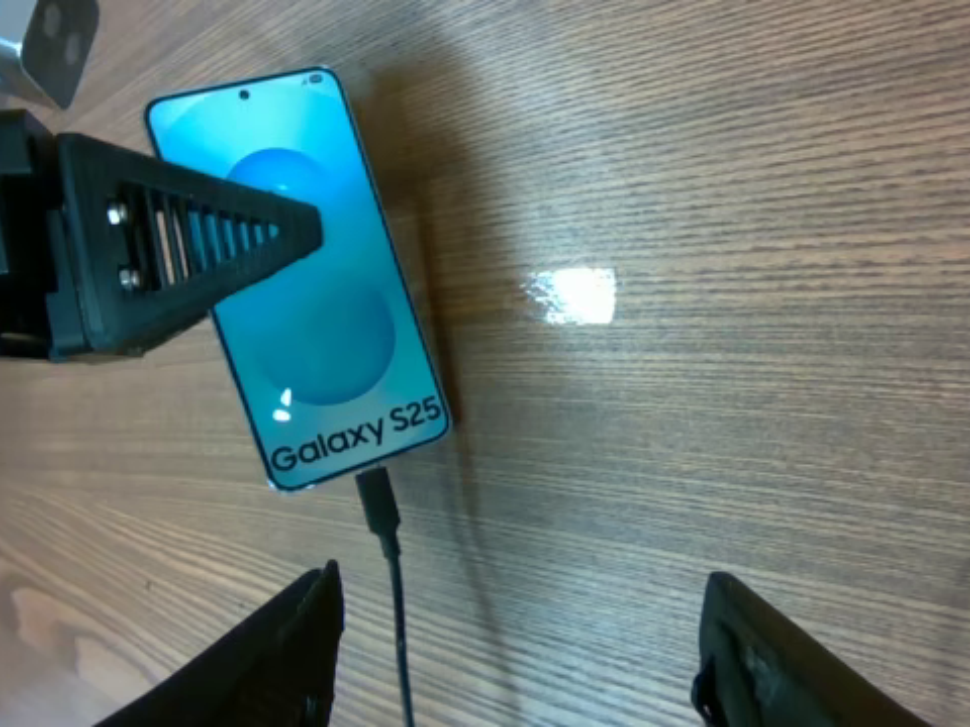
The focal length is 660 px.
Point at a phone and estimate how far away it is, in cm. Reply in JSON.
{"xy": [318, 330], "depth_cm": 23.5}
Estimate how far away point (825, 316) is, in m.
0.176
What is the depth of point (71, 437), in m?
0.458
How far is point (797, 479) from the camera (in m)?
0.185
